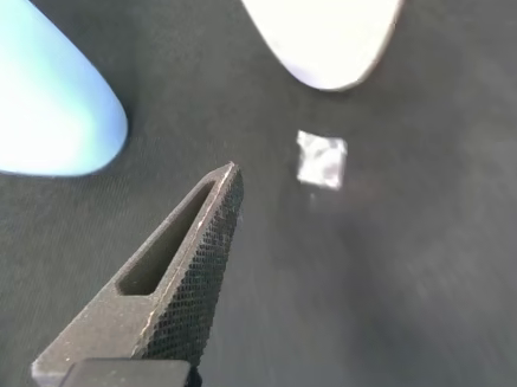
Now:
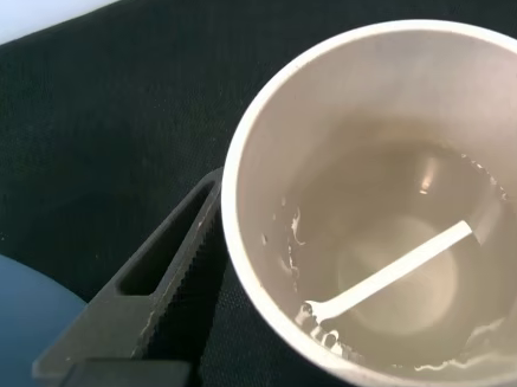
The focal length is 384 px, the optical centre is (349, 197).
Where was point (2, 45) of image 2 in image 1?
out of view
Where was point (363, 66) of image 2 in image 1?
out of view
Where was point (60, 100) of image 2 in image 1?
out of view
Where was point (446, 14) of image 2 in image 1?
out of view
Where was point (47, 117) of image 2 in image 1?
out of view
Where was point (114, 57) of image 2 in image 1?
out of view
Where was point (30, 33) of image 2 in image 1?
out of view
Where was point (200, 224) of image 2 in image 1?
on the gripper
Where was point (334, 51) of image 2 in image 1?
out of view
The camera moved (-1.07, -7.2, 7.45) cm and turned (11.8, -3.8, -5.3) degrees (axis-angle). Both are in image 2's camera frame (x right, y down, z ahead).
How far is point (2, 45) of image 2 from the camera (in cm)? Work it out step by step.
Same point in image 1: out of view, so can't triangulate
Estimated depth ≈ 21.3 cm
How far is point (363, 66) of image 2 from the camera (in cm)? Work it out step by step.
Same point in image 1: out of view, so can't triangulate
Estimated depth ≈ 9.3 cm
